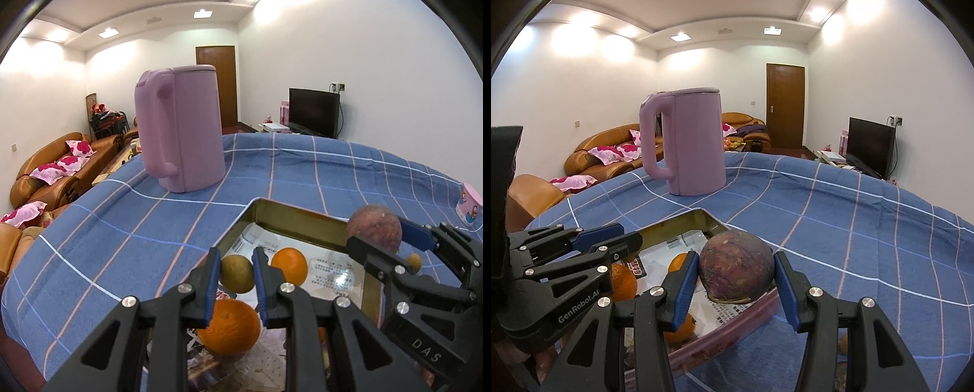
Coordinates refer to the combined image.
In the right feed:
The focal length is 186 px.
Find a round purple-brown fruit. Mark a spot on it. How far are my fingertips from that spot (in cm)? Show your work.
Where the fingertips would meet: pixel (736, 258), depth ~ 12.9 cm
Round purple-brown fruit: pixel (736, 271), depth ~ 9.5 cm
Forward = object depth - fingertip depth = 9.5 - 12.9 = -3.4 cm
Right of the fingertips ~ 0.0 cm
Down from the fingertips ~ -0.2 cm
Distance = sqrt(forward**2 + right**2 + down**2) = sqrt((-3.4)**2 + 0.0**2 + (-0.2)**2) = 3.4 cm
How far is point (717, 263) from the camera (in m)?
0.099
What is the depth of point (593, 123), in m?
2.009
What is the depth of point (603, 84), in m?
1.960
